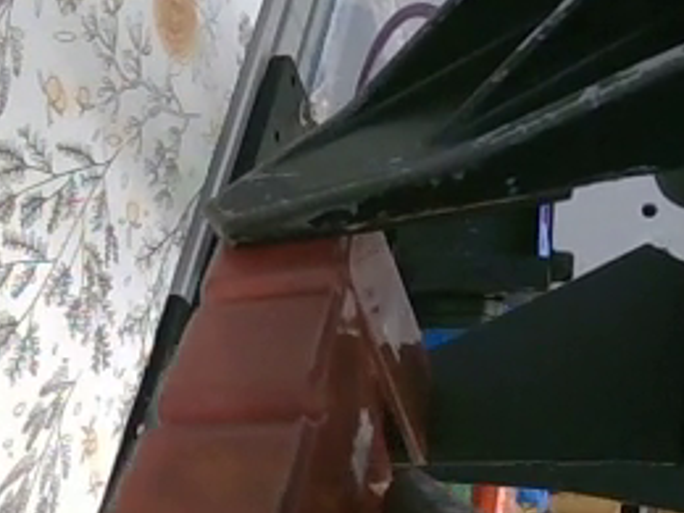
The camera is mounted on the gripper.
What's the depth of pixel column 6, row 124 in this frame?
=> 335 mm
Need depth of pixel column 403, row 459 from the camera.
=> 154 mm
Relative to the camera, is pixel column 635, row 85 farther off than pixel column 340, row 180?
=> nope
